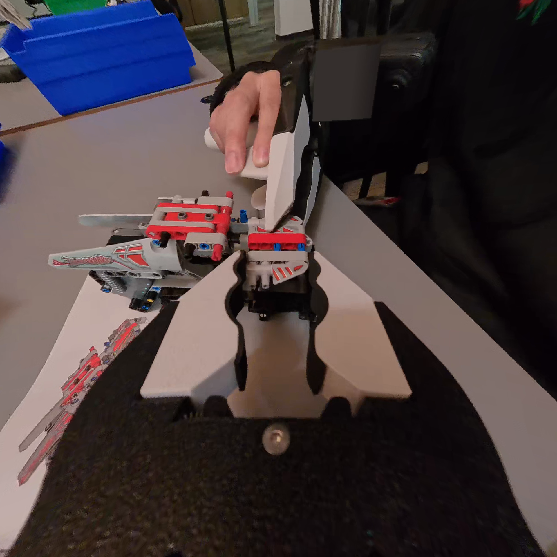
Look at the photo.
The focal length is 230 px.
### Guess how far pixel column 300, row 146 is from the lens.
0.167 metres

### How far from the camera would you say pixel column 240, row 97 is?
0.173 metres

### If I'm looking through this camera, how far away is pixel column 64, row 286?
0.232 metres

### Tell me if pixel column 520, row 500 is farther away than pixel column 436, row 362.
yep

